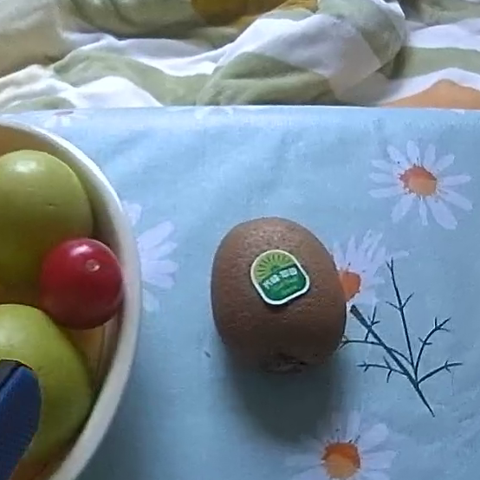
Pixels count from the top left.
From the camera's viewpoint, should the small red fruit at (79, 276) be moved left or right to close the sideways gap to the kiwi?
right

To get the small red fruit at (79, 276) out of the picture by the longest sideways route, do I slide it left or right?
right

